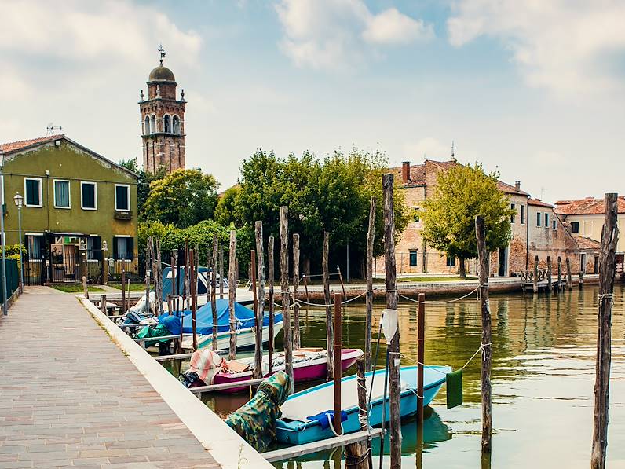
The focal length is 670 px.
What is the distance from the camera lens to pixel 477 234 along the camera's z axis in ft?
34.5

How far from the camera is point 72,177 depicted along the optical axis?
36.7m

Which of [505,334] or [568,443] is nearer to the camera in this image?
[568,443]

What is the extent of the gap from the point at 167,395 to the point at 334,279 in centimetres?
3856

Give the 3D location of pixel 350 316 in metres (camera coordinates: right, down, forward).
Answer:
(1.78, 3.86, 31.43)

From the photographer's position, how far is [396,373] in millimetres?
8794

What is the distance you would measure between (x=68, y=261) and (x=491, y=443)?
97.4 ft

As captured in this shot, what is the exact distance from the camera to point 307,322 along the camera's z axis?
1156 inches

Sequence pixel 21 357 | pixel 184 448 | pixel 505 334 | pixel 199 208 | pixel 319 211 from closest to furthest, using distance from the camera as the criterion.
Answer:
pixel 184 448 → pixel 21 357 → pixel 505 334 → pixel 319 211 → pixel 199 208

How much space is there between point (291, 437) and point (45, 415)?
3927mm

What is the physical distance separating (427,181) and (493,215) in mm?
8559

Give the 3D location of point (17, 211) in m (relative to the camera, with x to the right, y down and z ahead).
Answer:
(-15.29, -1.18, 34.49)

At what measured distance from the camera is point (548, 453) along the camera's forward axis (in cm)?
1139

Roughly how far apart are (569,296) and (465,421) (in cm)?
3470

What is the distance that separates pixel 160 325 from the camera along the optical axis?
21.0 meters

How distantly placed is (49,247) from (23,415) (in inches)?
1164

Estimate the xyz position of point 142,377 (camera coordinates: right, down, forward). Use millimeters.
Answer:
(-2568, 2158, 10081)

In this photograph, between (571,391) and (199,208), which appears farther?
(199,208)

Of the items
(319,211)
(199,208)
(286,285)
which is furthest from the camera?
(199,208)

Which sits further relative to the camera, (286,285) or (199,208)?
(199,208)

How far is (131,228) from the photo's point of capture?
128 feet

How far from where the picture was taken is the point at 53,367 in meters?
10.8

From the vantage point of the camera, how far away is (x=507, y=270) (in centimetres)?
5699
